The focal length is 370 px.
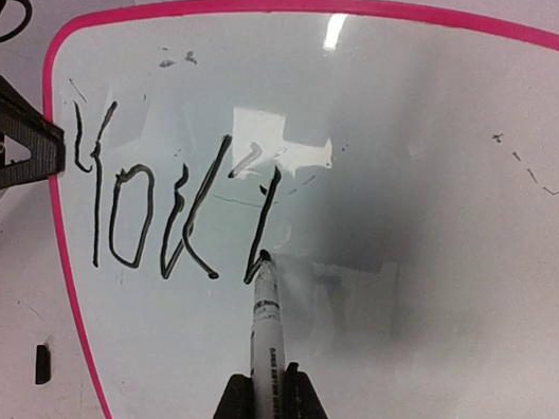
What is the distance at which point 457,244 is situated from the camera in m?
0.123

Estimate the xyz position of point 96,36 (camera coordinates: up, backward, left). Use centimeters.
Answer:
(7.2, -12.6, 7.5)

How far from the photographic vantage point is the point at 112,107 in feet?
0.442

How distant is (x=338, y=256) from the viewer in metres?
0.134

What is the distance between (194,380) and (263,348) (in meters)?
0.095

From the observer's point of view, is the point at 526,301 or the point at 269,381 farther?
the point at 526,301

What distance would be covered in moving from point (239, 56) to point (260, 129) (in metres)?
0.027

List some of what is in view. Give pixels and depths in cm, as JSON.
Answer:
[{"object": "marker", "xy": [266, 322], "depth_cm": 10.6}]

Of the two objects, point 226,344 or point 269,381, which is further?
point 226,344

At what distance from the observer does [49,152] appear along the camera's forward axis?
0.458 ft

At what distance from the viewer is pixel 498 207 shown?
11.6 centimetres

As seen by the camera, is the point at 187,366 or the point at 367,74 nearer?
the point at 367,74

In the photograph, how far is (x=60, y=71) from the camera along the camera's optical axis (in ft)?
0.439

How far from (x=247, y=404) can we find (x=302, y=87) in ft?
0.322

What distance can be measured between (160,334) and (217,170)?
89mm

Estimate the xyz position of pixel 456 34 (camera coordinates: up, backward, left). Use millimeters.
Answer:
(58, -102, -59)

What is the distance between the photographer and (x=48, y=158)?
140 mm

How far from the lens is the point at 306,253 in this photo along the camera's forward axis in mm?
137
